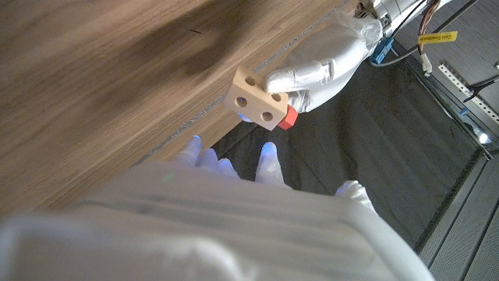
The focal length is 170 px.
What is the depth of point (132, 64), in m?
0.21
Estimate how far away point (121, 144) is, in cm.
30.0
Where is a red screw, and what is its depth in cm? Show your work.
Pixel: (288, 117)
Opposite edges: (283, 128), (294, 109)
Apparent size = √((294 − 283)² + (128 − 109)²) = 22 px
True size ≈ 2.3 cm
Distance from the camera = focal length × true size / apparent size = 170 × 2.3 / 22 = 17.8 cm
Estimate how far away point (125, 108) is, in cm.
25.1
